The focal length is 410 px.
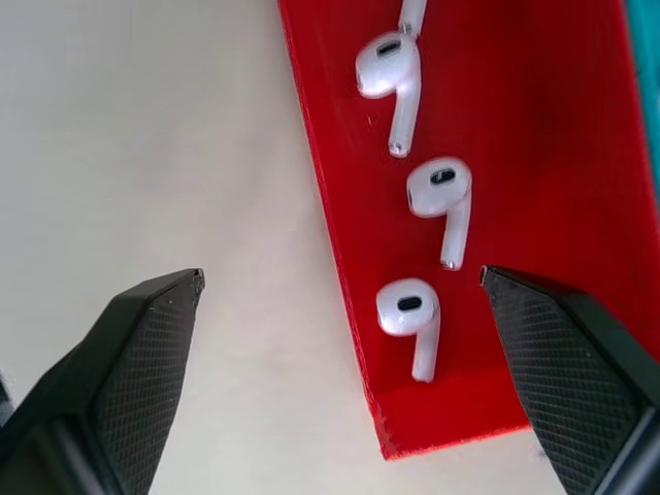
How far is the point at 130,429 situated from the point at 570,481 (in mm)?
74

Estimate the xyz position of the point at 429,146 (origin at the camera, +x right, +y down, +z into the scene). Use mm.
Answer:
(35, -33, 136)

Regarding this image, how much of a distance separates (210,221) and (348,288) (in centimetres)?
5.2

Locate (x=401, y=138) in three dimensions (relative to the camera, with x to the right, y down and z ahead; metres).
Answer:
(0.025, -0.035, 0.133)

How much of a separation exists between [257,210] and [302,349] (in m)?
0.049

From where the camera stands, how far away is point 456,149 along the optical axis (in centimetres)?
13.5

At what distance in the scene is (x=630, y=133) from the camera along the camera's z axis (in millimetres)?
94

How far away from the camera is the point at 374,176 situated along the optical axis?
0.451 feet

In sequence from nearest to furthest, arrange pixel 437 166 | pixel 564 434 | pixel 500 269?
pixel 564 434 → pixel 500 269 → pixel 437 166

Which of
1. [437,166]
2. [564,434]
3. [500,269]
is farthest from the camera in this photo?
[437,166]

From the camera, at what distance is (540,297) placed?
0.256 ft

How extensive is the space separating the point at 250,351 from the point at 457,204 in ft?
0.274

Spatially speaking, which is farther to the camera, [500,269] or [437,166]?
[437,166]

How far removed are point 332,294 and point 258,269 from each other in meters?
0.027

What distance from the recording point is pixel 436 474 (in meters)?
0.128

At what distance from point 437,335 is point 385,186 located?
0.052 metres

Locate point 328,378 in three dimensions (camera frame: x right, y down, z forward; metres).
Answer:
(0.001, 0.045, 0.137)

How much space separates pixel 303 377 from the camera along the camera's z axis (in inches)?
5.39

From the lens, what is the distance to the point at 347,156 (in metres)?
0.138

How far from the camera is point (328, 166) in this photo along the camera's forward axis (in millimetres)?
138

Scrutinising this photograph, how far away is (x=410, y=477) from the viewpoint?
0.130 m

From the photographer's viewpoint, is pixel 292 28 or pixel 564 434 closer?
pixel 564 434
